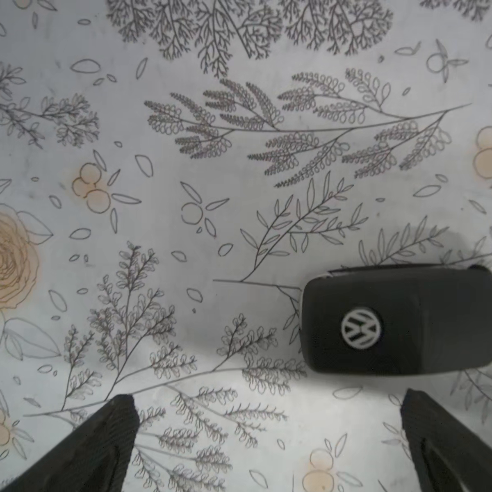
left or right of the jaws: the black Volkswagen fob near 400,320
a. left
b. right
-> b.
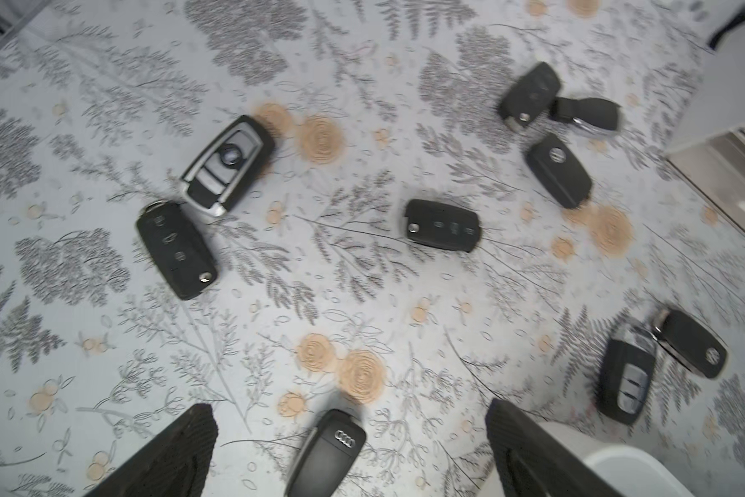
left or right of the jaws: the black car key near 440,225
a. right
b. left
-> a.
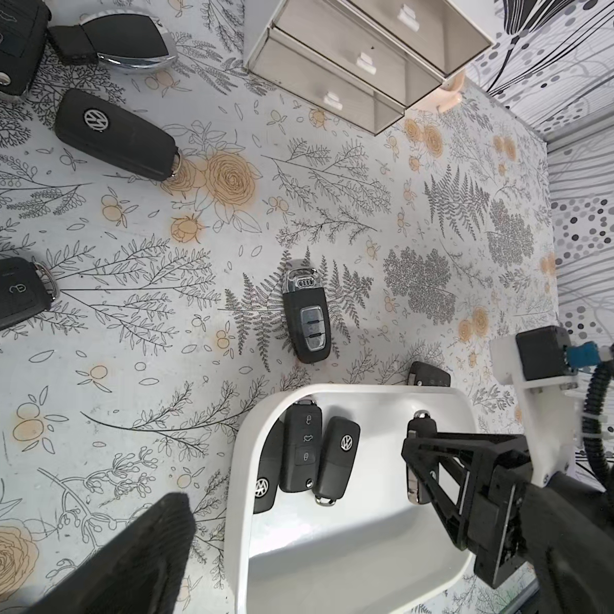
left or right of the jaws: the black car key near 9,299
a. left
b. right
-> a.
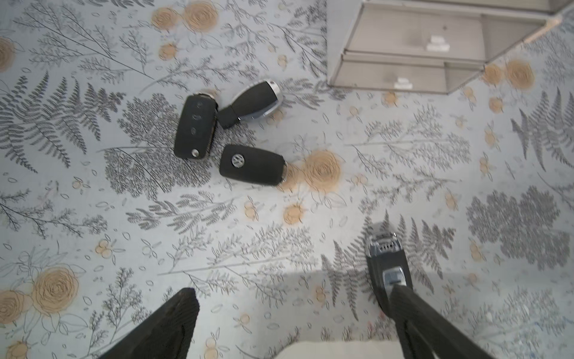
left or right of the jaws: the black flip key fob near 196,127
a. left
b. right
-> a.
